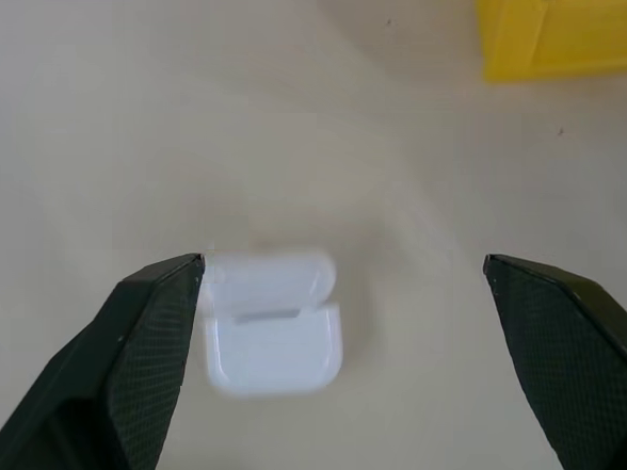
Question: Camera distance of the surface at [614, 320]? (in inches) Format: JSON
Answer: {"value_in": 2.6}

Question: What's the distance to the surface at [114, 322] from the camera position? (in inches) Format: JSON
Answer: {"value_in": 2.6}

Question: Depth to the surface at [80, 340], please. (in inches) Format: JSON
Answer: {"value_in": 2.5}

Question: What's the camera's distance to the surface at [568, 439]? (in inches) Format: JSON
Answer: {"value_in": 2.8}

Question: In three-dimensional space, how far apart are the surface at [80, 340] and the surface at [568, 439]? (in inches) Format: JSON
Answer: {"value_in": 3.2}

